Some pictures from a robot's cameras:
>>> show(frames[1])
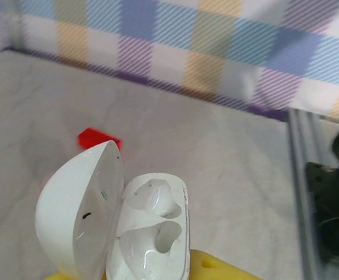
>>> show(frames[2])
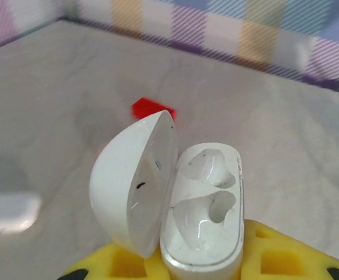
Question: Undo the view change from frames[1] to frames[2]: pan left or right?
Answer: right

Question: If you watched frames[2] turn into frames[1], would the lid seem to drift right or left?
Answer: left

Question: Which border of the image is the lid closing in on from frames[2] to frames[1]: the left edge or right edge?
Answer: left edge

